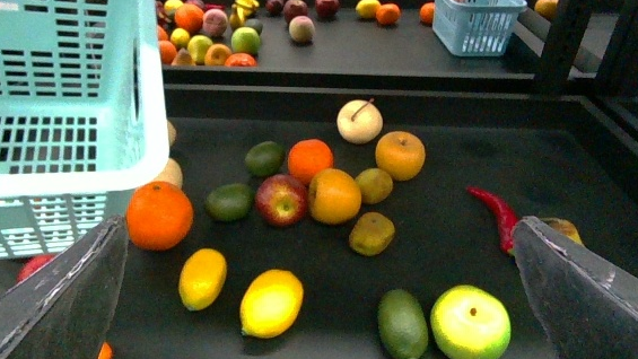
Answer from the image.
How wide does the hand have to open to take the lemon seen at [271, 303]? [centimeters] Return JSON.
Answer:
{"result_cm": 7.4}
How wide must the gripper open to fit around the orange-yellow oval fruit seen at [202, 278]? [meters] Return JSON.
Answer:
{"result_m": 0.058}
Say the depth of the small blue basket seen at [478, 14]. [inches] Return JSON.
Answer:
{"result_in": 50.0}
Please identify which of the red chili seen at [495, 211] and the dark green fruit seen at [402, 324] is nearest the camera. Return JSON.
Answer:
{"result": "dark green fruit"}
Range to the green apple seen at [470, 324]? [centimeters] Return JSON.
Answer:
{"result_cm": 49.5}
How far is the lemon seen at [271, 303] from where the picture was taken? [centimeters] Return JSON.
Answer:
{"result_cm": 52.6}
